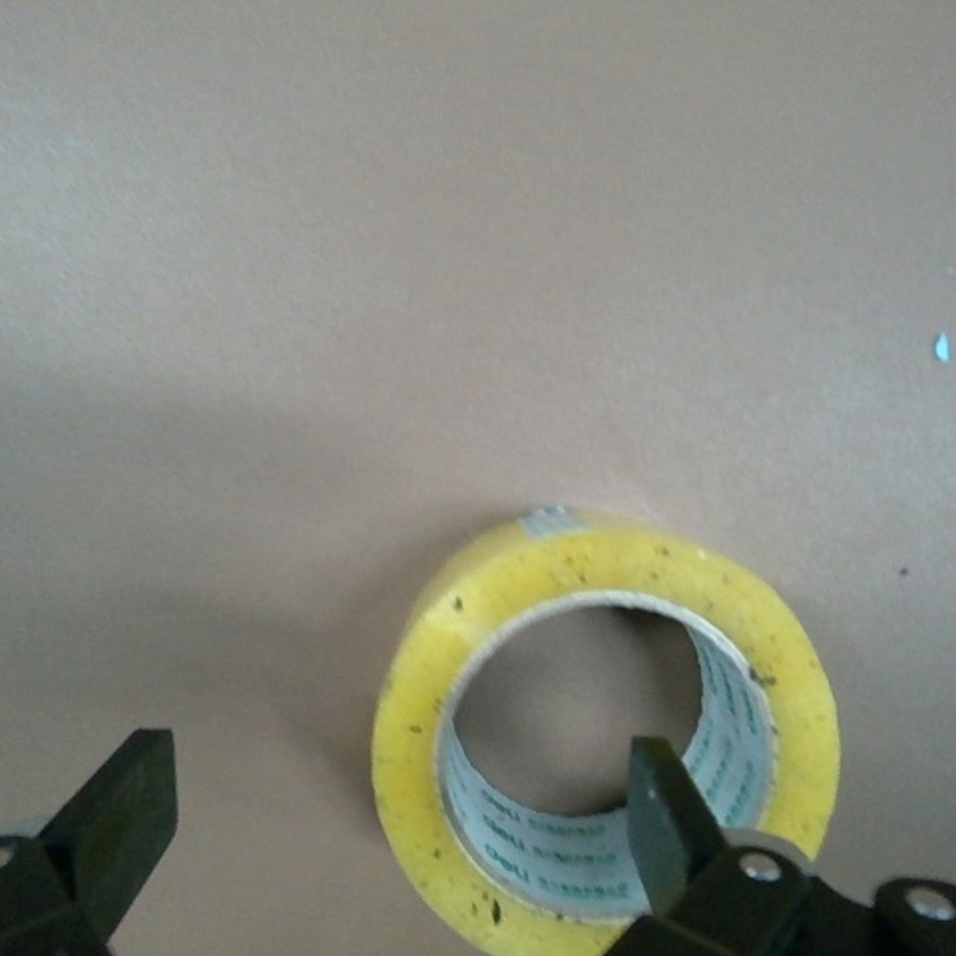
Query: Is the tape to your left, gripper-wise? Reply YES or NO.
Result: NO.
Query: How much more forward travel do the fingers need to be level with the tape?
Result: Moving straight along its axis, the tool tip reaches the level of the tape after 0.9 inches.
